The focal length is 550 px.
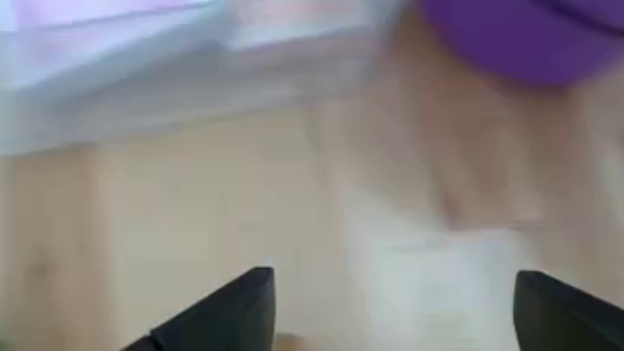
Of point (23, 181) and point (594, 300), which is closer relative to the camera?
point (594, 300)

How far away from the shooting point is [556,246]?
0.773 ft

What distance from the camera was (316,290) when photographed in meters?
0.222

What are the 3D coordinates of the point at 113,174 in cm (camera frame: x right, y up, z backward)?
(-8.2, 0.0, -23.5)

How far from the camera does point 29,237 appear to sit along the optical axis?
223 mm

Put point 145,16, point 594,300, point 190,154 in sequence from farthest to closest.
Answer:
point 190,154, point 145,16, point 594,300

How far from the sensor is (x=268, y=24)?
0.240 metres

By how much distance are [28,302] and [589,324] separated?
0.203 meters

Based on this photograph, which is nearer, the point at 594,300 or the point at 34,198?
the point at 594,300

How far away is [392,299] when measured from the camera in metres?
0.223

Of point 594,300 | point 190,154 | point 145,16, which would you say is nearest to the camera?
point 594,300

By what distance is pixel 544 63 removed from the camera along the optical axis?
0.225 metres

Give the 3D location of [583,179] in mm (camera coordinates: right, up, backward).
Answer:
(126, -2, -249)

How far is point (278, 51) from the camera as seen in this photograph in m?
0.243

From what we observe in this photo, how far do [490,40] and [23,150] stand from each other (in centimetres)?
19.7

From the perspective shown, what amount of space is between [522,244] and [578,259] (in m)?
0.026

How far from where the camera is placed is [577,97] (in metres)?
0.265

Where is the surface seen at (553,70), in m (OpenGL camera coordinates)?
(0.103, 0.045, -0.232)

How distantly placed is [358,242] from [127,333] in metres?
0.097

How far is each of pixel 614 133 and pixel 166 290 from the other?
0.710 ft

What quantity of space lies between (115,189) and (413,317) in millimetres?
133

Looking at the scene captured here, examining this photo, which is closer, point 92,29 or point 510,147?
point 92,29

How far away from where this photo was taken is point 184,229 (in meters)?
0.228
